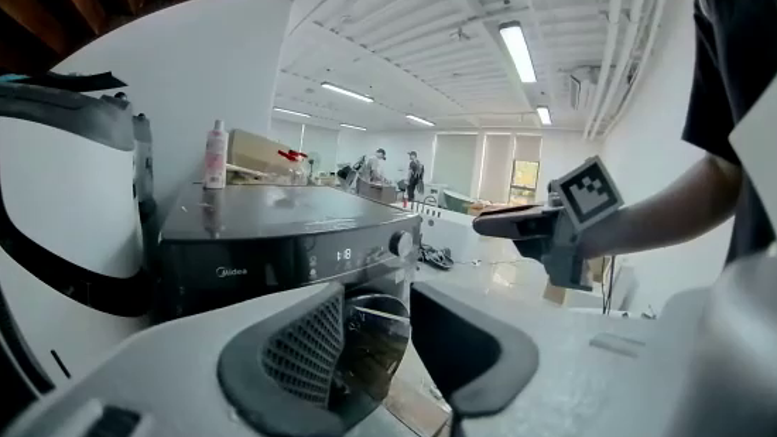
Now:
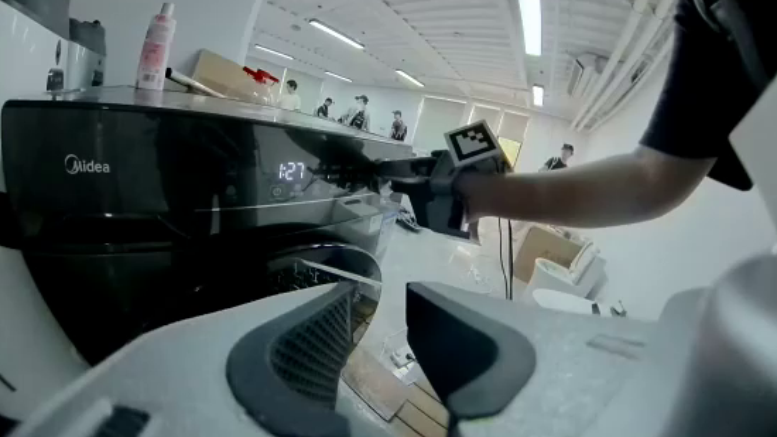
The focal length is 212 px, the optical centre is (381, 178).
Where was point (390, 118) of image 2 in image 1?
[406, 159]
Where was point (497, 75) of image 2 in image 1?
[502, 103]
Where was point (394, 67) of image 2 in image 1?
[404, 112]
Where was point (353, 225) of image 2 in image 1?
[386, 276]
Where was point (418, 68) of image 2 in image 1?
[426, 110]
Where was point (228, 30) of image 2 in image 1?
[255, 110]
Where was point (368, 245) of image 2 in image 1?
[396, 292]
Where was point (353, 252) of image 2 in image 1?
[386, 299]
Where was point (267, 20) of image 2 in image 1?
[283, 86]
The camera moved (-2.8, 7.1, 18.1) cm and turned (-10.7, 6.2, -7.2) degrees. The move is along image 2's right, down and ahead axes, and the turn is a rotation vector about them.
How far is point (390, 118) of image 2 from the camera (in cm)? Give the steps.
Same point in image 1: (406, 159)
Lens distortion: small
Corrected for the turn = (406, 159) rotated by (10.7, -6.2, 7.2) degrees = (388, 120)
Disparity in x = 388 - 390 = -2 px, too small to triangulate
Depth ~ 547.0 cm
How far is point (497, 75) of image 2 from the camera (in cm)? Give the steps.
Same point in image 1: (502, 103)
Lens distortion: too large to triangulate
Depth ~ 397.5 cm
